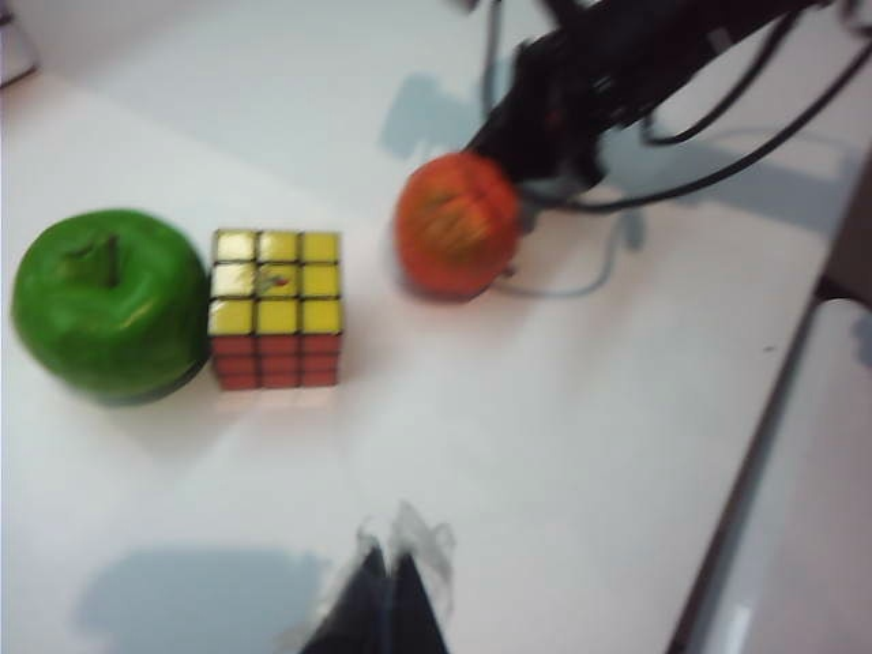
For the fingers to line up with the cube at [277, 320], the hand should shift 67 millimeters to the left.
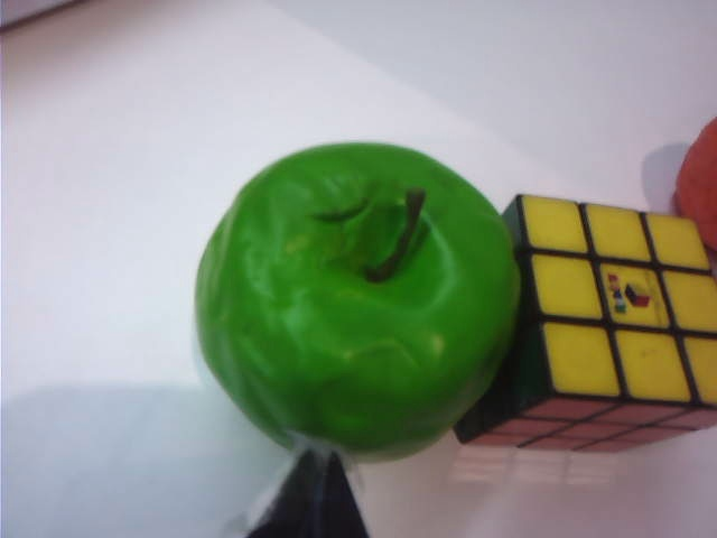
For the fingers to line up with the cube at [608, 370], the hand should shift 65 millimeters to the right.
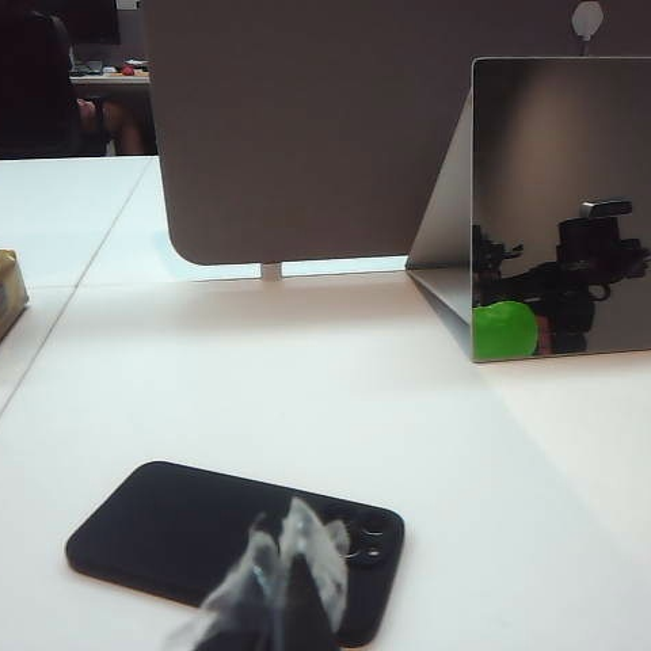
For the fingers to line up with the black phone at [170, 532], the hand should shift 79 millimeters to the left.
